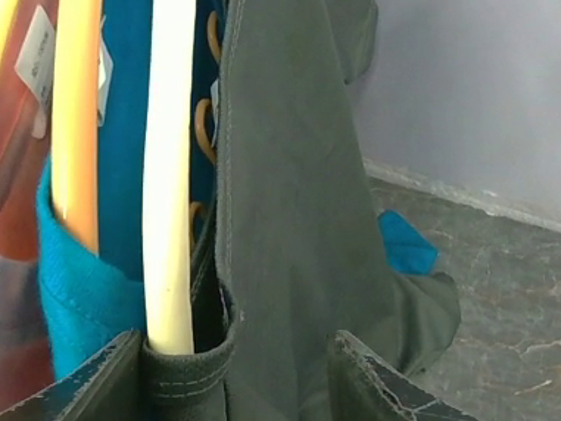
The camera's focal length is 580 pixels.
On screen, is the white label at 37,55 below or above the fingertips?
In the frame, the white label at 37,55 is above the fingertips.
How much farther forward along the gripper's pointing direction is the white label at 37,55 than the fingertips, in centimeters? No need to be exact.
It's 8 centimeters.
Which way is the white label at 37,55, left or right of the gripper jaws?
Should be left.
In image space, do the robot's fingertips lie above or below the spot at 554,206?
The robot's fingertips appear below the spot at 554,206 in the picture.
